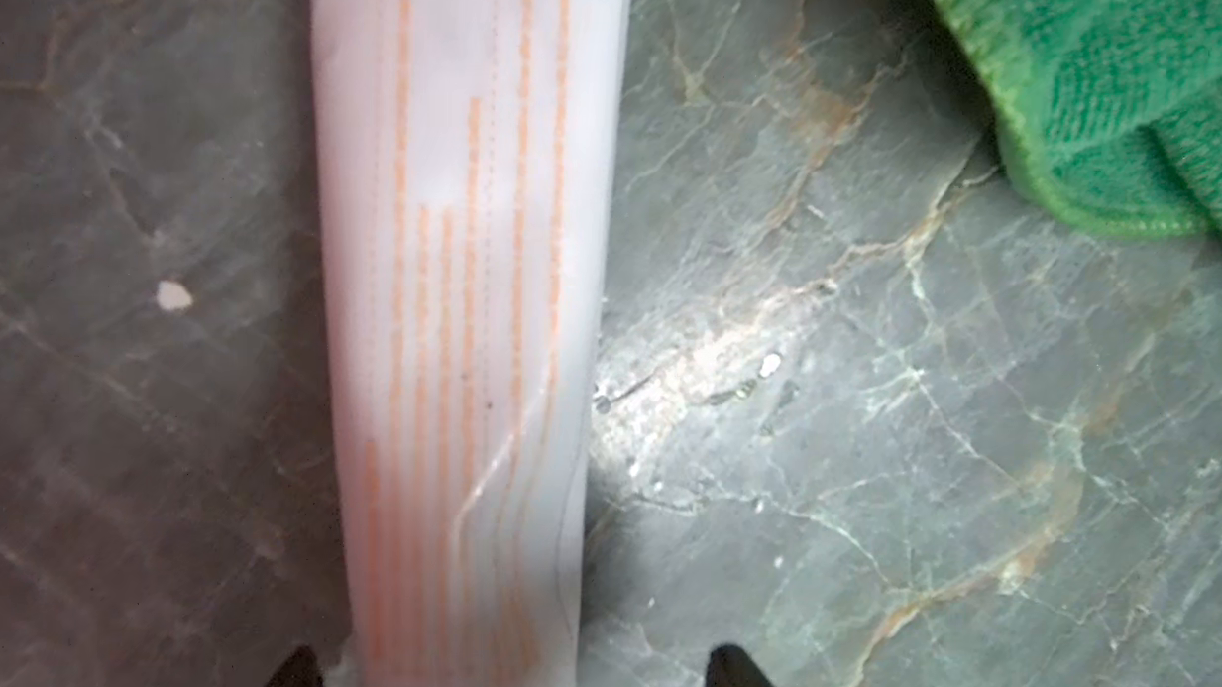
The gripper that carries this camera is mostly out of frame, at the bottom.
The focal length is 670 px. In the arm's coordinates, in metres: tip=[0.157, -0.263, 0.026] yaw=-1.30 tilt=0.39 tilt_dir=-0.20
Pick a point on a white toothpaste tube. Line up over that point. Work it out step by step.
White toothpaste tube: pixel (469, 253)
Where the gripper would land: (498, 611)
Error right in the picture ≈ -0.008 m
Error up in the picture ≈ 0.058 m
Picture right, in the arm's axes = (cos(yaw), sin(yaw)) = (cos(-1.30), sin(-1.30)) = (0.267, -0.964)
Picture up, in the arm's axes = (-sin(yaw), cos(yaw)) = (0.964, 0.267)
Move = error right × picture right + error up × picture up = -0.008 × (0.267, -0.964) + 0.058 × (0.964, 0.267) = (0.054, 0.023) m
Target = tip + move = (0.157, -0.263) + (0.054, 0.023) = (0.211, -0.240) m
Length of the move = √(0.054² + 0.023²) = 0.059 m
Lined up before moving (within 0.02 m)? 0.059 ≥ 0.02, so no
